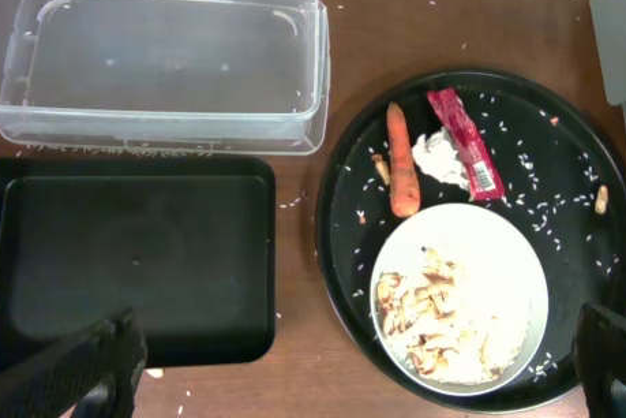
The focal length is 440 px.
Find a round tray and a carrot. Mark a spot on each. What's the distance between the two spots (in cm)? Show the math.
Round tray: pixel (593, 268), depth ≈ 49.3 cm
Carrot: pixel (405, 197), depth ≈ 45.1 cm
Gap in the image plane ≈ 23.0 cm
Depth gap = 49.3 - 45.1 = 4.2 cm
Straight-line distance = √(gap in the image plane² + depth gap²) = √(23.0² + 4.2²) = 23.4 cm
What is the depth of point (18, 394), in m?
0.06
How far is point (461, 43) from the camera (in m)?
0.54
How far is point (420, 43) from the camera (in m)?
0.53
